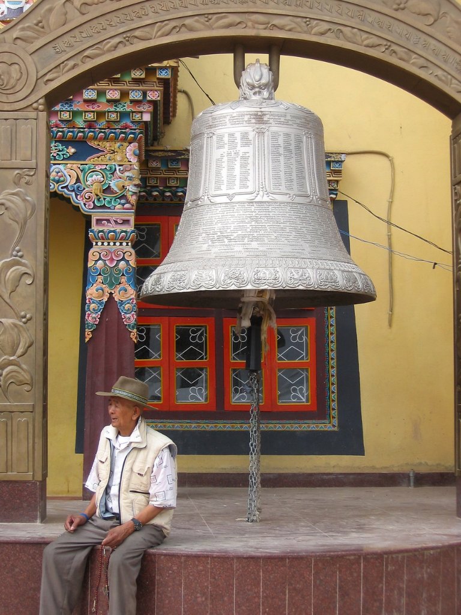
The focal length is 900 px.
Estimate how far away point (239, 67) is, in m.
5.39
